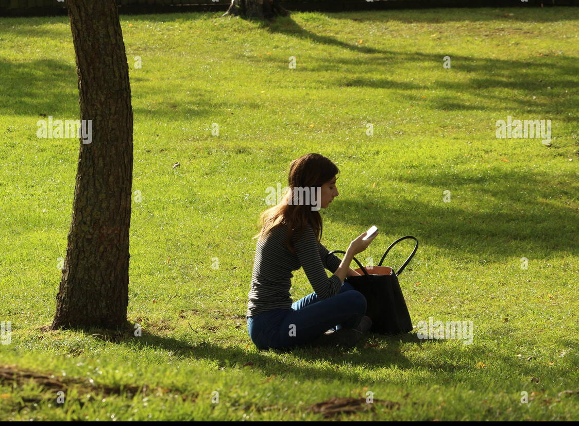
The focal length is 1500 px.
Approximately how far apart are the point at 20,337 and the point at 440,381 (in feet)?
11.7

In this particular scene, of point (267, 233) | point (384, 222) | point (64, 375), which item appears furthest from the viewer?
point (384, 222)

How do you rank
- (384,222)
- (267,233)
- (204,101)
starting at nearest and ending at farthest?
(267,233), (384,222), (204,101)

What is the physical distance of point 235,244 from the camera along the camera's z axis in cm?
1823

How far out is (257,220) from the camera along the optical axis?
1983cm

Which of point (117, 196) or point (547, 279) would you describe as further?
point (547, 279)

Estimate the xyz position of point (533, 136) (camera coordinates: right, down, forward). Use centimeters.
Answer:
(438, -136, 2676)

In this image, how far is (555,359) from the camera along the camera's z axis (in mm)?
11684

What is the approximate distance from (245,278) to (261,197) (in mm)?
5600

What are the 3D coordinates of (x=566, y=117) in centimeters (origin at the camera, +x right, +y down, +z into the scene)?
(528, -183, 2850)

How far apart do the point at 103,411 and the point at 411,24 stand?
37.1 meters

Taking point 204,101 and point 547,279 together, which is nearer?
point 547,279

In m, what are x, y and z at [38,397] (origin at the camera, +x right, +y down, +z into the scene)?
(-1.27, 0.93, 7.57)

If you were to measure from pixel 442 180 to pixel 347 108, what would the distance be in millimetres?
7895

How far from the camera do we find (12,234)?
1852 cm

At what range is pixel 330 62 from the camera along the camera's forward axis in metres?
37.2

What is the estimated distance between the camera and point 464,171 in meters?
23.6

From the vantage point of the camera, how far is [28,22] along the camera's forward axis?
43.0m

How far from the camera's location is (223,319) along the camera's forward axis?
44.9 ft

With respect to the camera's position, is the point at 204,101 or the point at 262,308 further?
the point at 204,101

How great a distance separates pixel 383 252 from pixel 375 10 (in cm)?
3039

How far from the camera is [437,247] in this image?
1812cm
